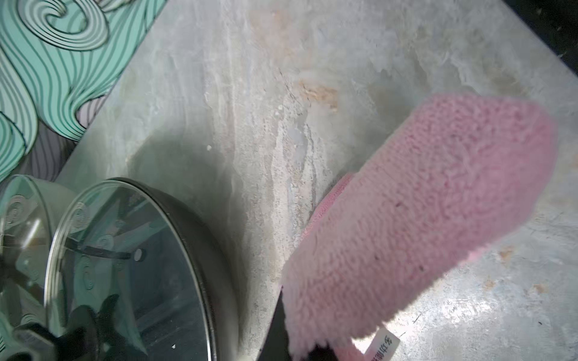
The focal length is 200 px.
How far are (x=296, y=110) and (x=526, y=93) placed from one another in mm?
191

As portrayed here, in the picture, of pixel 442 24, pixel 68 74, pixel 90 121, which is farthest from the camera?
pixel 90 121

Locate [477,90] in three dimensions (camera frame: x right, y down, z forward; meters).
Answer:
(0.150, -0.068, 0.166)

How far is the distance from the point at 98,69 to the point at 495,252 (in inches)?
26.01

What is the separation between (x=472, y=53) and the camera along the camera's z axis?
0.168 m

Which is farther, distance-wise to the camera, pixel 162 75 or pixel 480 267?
pixel 162 75

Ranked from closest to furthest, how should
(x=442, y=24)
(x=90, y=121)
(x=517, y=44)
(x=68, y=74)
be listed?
(x=517, y=44), (x=442, y=24), (x=68, y=74), (x=90, y=121)

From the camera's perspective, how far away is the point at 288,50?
240 millimetres

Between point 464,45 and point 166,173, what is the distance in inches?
15.48

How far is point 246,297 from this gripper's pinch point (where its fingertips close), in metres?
0.192

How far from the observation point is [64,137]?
1.627 ft

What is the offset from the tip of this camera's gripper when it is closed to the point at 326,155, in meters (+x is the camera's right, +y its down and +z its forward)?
(0.034, -0.074, 0.122)

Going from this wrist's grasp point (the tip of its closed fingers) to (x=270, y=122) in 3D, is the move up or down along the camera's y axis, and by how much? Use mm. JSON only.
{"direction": "up", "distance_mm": 115}

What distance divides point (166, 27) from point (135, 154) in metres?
0.211

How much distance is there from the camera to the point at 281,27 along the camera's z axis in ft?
0.806

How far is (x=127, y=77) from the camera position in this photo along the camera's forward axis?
38.6cm

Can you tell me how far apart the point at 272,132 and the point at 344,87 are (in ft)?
0.305

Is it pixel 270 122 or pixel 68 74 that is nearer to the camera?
pixel 270 122

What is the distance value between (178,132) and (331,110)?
24.4 cm

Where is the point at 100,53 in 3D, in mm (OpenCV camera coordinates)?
(-374, -224, 390)

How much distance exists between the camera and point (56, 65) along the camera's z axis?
378 mm

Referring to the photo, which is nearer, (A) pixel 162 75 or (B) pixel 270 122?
(B) pixel 270 122

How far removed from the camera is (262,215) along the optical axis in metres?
0.248

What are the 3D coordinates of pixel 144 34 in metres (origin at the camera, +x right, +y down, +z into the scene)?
(-0.276, -0.248, 0.372)

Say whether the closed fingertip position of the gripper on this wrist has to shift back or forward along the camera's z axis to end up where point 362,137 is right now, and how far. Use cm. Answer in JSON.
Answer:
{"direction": "forward", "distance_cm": 10.7}

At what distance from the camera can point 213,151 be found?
0.285 m

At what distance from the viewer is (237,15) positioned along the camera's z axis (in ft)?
0.905
